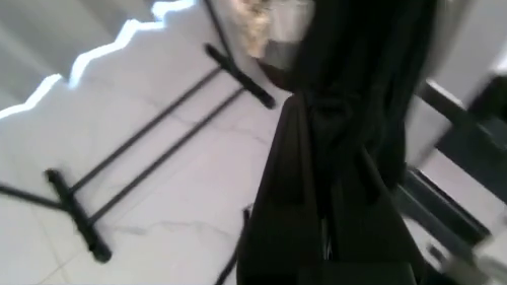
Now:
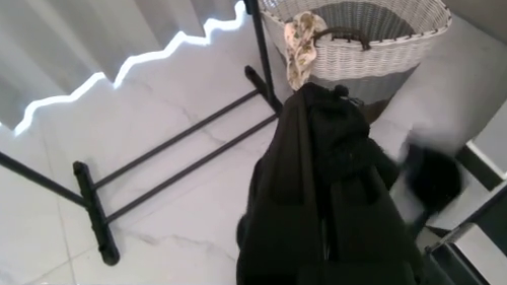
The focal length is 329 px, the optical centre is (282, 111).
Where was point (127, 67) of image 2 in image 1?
[82, 64]
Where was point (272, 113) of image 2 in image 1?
[239, 86]
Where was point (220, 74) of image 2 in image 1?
[180, 56]
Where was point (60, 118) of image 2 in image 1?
[20, 129]
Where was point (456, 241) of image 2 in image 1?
[422, 168]
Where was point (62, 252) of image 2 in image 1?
[51, 259]
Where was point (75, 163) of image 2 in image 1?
[47, 171]
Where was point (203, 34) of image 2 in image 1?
[154, 19]
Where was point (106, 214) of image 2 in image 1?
[89, 215]
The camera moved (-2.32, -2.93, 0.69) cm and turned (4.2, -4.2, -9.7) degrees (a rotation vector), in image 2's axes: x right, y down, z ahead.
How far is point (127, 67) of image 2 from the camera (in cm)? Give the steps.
Match in image 1: (82, 64)
Lens distortion: small
Corrected for the turn = (82, 64) rotated by (-4.2, 4.2, 9.7) degrees = (124, 60)
Disparity in y = 60 - 67 = -7 px, too small to triangulate
Depth by eye ≈ 142.7 cm
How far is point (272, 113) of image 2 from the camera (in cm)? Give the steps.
Match in image 1: (239, 86)
Lens distortion: small
Corrected for the turn = (239, 86) rotated by (-4.2, 4.2, 9.7) degrees = (266, 105)
Disparity in y = 105 - 113 = -8 px, too small to triangulate
Depth by eye ≈ 124.2 cm
